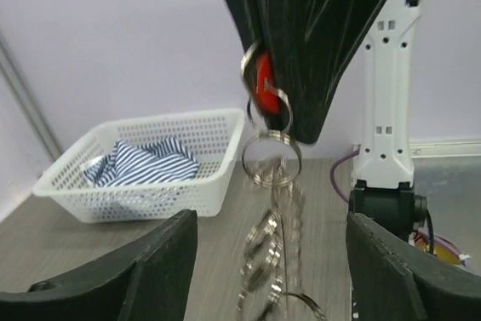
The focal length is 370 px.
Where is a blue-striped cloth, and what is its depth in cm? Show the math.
Position in the image: (157, 163)
Edges: (92, 165), (194, 157)
Apparent size = sqrt((194 - 92)**2 + (165 - 157)**2) = 102 px
Physical size ~ 20.5 cm
Depth = focal length * physical size / apparent size = 370 * 20.5 / 102 = 74.4 cm
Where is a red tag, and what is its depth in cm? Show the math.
Position in the image: (267, 103)
Edges: (257, 58), (270, 113)
Apparent size = sqrt((270 - 257)**2 + (113 - 58)**2) = 57 px
Physical size ~ 1.8 cm
Depth = focal length * physical size / apparent size = 370 * 1.8 / 57 = 11.7 cm
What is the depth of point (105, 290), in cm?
7.1
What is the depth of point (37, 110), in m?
0.850
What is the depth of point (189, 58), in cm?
72.9
